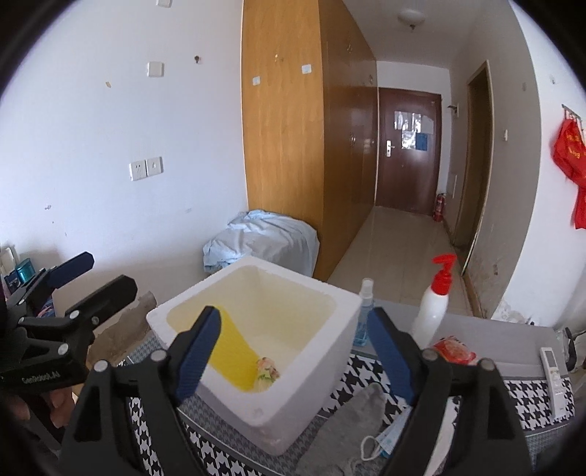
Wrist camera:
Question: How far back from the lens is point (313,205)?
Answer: 138.9 cm

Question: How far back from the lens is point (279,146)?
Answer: 131.1 cm

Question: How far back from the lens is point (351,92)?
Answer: 150.5 cm

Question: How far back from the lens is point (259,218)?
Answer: 151.6 cm

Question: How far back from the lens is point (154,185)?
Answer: 91.7 cm

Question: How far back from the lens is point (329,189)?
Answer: 139.6 cm

